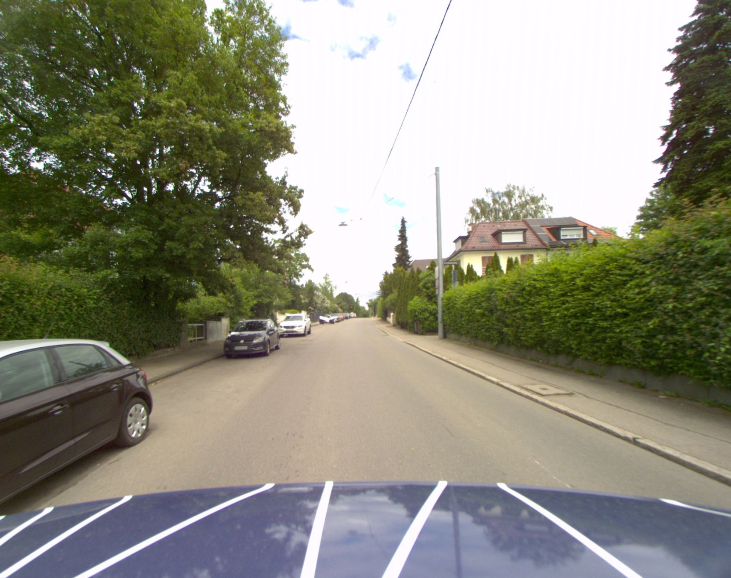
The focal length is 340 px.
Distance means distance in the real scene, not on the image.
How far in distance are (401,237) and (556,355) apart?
47.7 meters

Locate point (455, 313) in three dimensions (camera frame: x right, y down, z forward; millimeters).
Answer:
(3978, 1158, 15779)

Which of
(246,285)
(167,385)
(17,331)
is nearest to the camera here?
(17,331)

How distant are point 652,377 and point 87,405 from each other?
8.28 m

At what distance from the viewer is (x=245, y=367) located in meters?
10.4

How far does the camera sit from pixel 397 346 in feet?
55.8

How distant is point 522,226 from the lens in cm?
4008

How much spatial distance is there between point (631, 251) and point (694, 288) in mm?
1680

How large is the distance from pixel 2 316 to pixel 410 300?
22854 millimetres

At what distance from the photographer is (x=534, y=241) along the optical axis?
37.6m

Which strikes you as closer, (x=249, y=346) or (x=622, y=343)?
(x=622, y=343)

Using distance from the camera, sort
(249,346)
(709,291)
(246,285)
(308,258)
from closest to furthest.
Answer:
1. (709,291)
2. (249,346)
3. (246,285)
4. (308,258)

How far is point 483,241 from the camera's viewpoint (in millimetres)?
37764

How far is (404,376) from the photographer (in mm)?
8923

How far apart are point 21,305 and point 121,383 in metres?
4.31

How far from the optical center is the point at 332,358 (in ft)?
39.5

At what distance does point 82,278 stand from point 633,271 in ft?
38.3

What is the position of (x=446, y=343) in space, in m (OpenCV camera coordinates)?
(3.73, 2.66, 16.43)

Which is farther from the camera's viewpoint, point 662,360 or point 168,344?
point 168,344

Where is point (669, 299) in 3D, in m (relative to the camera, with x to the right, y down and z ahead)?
(4.58, 0.19, 5.66)

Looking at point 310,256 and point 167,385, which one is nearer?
point 167,385

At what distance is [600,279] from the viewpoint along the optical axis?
7.28 metres

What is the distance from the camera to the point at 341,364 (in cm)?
1098
